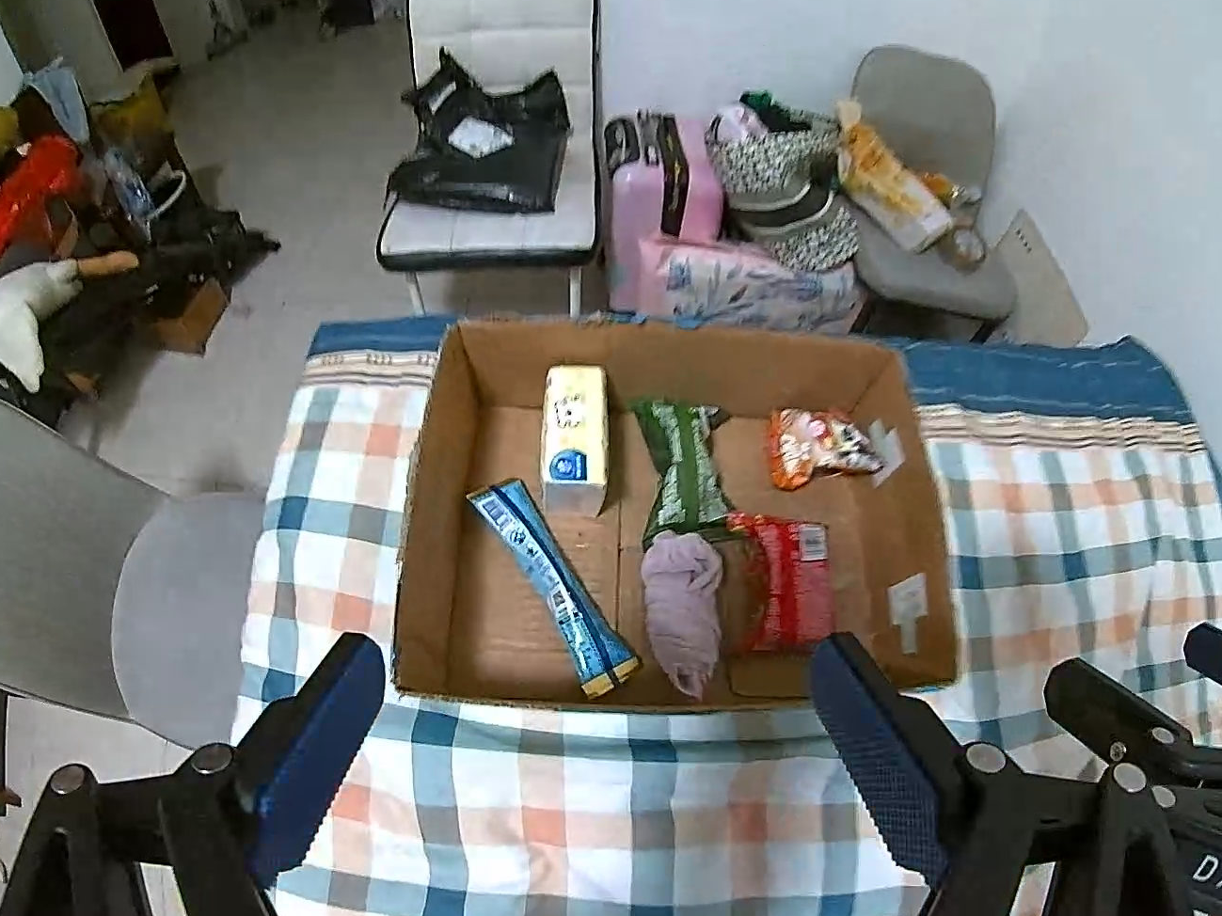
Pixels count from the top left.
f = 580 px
[request] Looking at this image, is the shallow cardboard box at (924,495) placed to the right or the left of the yellow tissue pack at (577,438)?
A) left B) right
[reply] B) right
[request] What horizontal direction, left or right, takes the shallow cardboard box at (924,495) to the pink suitcase at (665,184) in this picture?
A) right B) left
[reply] B) left
[request] If the robot picked up the red packet at (783,589), which horizontal direction would it need to carry it to reach the blue tube pack at (551,584)?
A) left B) right
[reply] A) left
[request] Direction in the image for moving the checked cloth at (590,870) to the rolled lilac cloth at (685,596)? Select up or down.
A) down B) up
[reply] B) up
[request] The yellow tissue pack at (577,438) is the destination. Which way should the orange snack bag at (820,446) be pushed: left or right?
A) right B) left
[reply] B) left
